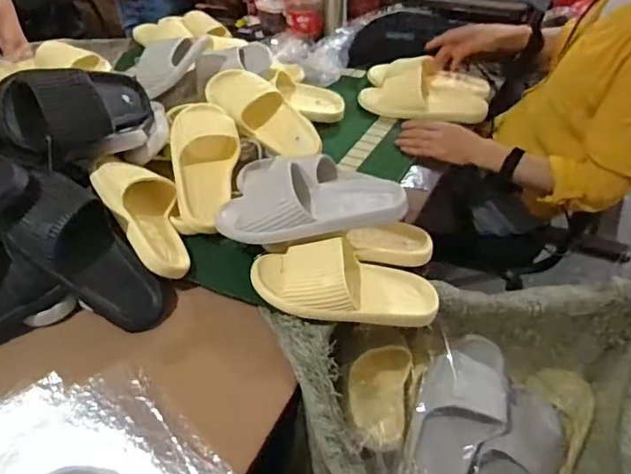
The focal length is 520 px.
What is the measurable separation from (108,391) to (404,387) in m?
0.447

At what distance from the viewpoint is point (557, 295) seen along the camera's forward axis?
0.825 m

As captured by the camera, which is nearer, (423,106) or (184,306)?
(184,306)

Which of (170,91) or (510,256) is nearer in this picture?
(170,91)

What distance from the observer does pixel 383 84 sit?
122.6cm

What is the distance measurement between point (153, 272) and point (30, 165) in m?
0.223

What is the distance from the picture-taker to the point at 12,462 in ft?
1.727

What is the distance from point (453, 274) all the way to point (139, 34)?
43.55 inches

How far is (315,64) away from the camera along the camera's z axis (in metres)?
1.361

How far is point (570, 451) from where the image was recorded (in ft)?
2.666

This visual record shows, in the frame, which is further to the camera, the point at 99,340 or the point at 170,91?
the point at 170,91

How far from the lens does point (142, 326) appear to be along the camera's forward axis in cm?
69.3

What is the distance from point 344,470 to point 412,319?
229mm

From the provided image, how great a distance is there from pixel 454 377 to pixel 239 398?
324 millimetres

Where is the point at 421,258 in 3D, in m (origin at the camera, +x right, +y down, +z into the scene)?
(0.155, 0.035, 0.775)

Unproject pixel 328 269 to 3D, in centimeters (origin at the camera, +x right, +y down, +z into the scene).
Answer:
(1.7, 4.6, 70.5)

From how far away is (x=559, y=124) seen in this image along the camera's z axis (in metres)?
1.073

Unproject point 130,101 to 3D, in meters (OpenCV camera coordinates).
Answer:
(-0.324, -0.232, 0.918)

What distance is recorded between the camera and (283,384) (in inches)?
25.02

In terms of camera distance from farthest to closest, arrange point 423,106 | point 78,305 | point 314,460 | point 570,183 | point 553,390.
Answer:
point 423,106 → point 570,183 → point 553,390 → point 78,305 → point 314,460

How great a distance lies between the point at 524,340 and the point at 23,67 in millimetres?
1173

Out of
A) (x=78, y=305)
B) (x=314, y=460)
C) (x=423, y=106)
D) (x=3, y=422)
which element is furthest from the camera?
(x=423, y=106)

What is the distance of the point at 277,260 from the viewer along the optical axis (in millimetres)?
749
